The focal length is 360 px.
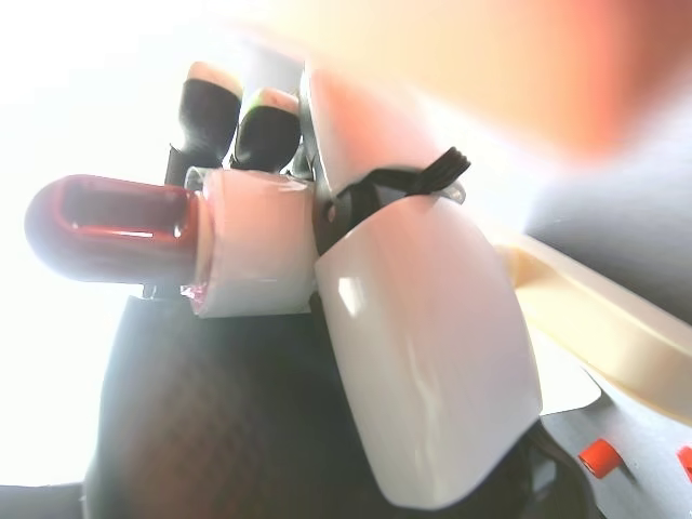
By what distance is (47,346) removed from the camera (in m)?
0.514

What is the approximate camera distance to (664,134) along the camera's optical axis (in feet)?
0.432

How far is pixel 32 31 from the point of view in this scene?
0.334m

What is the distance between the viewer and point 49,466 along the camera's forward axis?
1.851 feet

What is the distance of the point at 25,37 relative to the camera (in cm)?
33.4

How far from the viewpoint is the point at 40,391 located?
532 mm

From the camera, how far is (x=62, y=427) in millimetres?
558

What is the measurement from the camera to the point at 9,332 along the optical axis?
1.600 feet

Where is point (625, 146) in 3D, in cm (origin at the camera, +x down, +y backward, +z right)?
(-5.7, -14.8, 11.2)

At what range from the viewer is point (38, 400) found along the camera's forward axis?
0.534 meters
